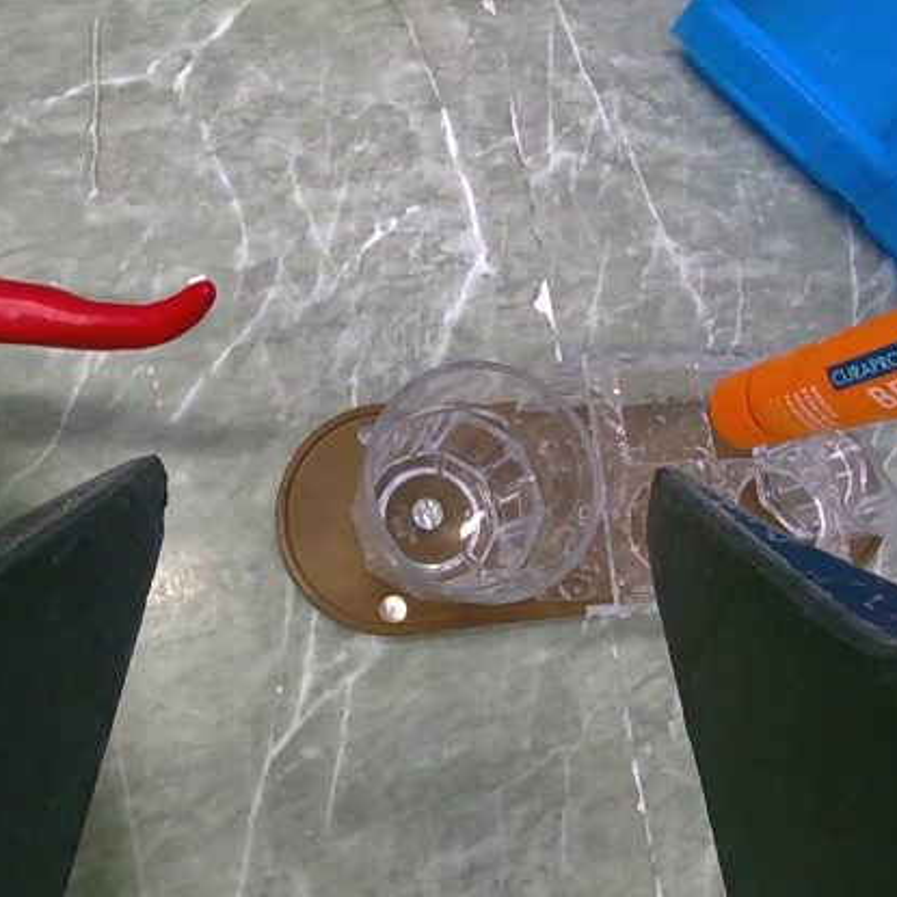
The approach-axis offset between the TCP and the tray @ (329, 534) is 0.096 metres.
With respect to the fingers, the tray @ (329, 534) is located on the left.
